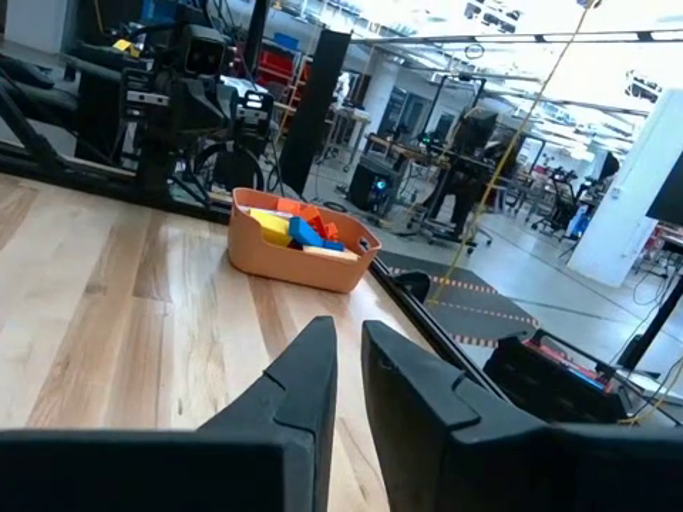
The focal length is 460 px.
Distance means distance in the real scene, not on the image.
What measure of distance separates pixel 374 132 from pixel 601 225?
255.6 cm

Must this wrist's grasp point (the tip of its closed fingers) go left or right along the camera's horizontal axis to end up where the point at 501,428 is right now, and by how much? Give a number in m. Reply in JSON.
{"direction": "right", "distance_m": 0.018}

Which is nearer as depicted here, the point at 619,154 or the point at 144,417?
the point at 144,417

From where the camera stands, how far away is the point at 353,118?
5104 mm

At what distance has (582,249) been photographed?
504.6cm

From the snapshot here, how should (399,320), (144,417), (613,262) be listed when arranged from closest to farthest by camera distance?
(144,417), (399,320), (613,262)

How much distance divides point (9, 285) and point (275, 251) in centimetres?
28.9

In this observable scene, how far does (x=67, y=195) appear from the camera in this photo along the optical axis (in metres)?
0.62

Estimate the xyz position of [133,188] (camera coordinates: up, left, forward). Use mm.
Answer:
(104, 319, 685)

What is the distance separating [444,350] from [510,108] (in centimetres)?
521.4

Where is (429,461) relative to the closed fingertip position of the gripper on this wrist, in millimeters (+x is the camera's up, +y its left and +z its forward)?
(-11, -10, -41)

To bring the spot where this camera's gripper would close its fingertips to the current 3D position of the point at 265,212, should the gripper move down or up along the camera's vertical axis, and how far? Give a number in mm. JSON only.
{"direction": "up", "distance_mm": 76}

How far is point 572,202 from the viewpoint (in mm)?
5440

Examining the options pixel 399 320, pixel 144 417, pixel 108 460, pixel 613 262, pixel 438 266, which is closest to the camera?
pixel 108 460

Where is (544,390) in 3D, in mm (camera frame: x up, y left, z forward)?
(-582, -873, 2058)

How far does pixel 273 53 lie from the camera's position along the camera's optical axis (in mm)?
4717

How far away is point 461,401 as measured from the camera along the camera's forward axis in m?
0.07

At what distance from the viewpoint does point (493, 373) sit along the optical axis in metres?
2.18

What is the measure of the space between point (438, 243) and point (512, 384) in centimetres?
302.0

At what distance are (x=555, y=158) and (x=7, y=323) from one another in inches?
229.61

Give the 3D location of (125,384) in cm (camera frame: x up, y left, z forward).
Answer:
(-9.4, 15.8, 32.7)

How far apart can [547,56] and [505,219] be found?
1797mm

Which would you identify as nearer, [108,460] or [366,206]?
[108,460]

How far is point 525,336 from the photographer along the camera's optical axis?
220.3 cm

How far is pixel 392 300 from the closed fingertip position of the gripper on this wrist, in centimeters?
58.7

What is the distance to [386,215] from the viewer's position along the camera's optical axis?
16.870ft

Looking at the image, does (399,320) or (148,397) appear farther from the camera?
(399,320)
